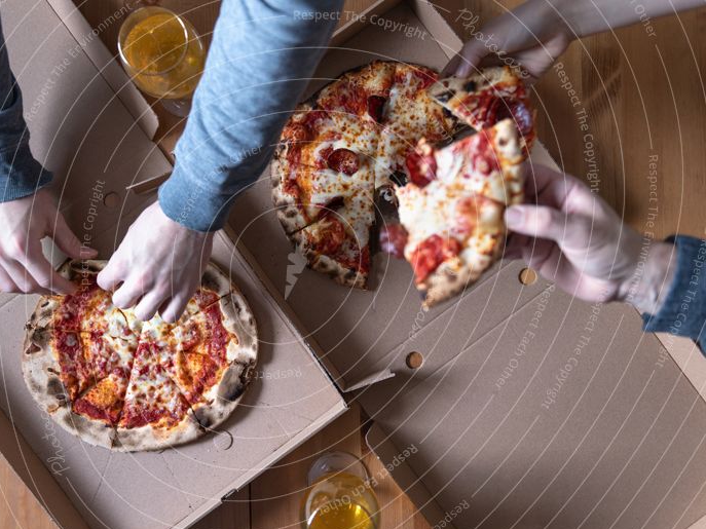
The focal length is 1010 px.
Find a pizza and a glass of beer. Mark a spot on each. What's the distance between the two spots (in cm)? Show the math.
Pizza: at (388, 155), depth ~ 96.6 cm
Glass of beer: at (162, 55), depth ~ 96.8 cm
Gap in the image plane ~ 23.6 cm
Depth gap = 96.8 - 96.6 = 0.2 cm
Total distance = sqrt(gap in the image plane**2 + depth gap**2) = sqrt(23.6**2 + 0.2**2) = 23.6 cm
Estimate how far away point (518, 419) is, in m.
0.971
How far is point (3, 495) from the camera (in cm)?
98.8
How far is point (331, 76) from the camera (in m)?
0.992
